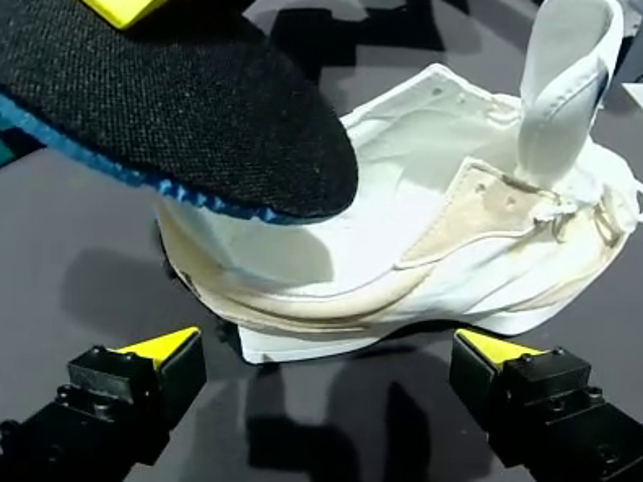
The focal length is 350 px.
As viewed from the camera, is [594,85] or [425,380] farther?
[425,380]

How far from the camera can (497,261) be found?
0.128 m

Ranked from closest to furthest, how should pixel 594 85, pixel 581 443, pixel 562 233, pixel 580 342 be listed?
pixel 581 443 → pixel 594 85 → pixel 562 233 → pixel 580 342

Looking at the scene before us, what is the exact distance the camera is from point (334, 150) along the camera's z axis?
0.104m

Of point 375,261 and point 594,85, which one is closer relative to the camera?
point 594,85

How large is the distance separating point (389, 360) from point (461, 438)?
64 mm

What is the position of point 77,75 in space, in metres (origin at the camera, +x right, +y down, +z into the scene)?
(-0.047, -0.029, 0.047)

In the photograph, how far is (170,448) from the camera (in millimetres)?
166

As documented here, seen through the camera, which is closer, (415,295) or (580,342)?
(415,295)

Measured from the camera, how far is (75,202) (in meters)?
0.259

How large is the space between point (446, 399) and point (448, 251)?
10.5cm

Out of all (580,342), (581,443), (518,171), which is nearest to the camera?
(581,443)

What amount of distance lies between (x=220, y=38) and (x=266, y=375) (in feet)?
0.553

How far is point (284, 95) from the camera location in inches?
3.78

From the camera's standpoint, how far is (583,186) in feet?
0.383

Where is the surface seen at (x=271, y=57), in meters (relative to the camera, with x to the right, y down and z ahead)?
(-0.018, -0.060, 0.102)

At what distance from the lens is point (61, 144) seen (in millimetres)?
43

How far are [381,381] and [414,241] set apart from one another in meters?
0.102

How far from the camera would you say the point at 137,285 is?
0.712 feet

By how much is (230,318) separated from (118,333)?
0.389ft

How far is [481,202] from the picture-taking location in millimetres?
110

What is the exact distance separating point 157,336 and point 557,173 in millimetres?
234

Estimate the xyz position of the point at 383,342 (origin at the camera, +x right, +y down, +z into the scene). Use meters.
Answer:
(0.035, 0.059, 0.189)
